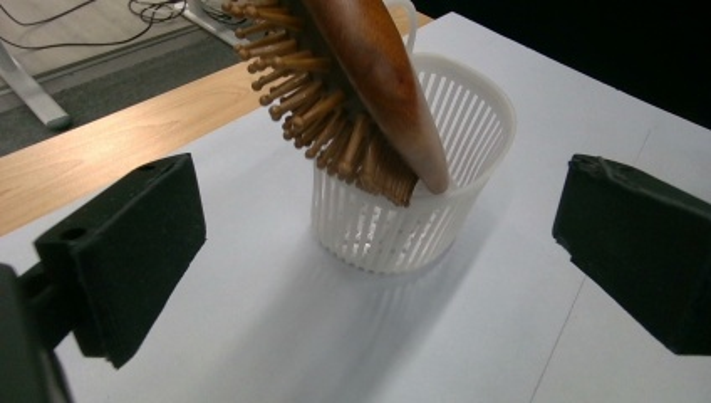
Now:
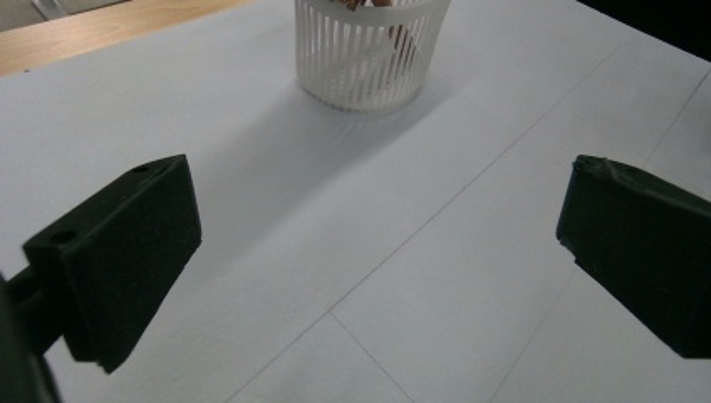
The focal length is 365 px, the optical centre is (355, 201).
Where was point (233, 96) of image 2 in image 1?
[231, 263]
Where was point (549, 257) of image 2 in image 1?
out of view
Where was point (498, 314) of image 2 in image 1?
out of view
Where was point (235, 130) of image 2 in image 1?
[238, 321]
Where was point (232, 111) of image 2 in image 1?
[231, 289]
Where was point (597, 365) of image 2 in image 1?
out of view
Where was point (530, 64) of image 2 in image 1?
[565, 168]
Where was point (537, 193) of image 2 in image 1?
[621, 371]
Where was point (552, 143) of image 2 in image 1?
hidden
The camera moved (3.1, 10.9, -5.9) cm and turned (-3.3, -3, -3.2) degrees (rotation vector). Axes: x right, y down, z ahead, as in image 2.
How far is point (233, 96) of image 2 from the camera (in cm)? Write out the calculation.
Same point in image 1: (231, 263)
Lens distortion: small
Corrected for the turn = (231, 263) rotated by (3.3, 3, 3.2) degrees = (250, 234)
Parallax in y = 234 - 96 = 138 px
Pixels from centre = 234 - 201 = 33 px
Depth = (focal length * move down - pixels from centre * move ahead) / parallax = (365 * 10.9 - 33 * (-5.9)) / 138 = (3978.5 - (-194.7)) / 138 = 4173.2 / 138 = 30.2 cm
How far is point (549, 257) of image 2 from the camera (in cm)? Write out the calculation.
Same point in image 1: out of view, so can't triangulate
Estimated depth: about 24.9 cm
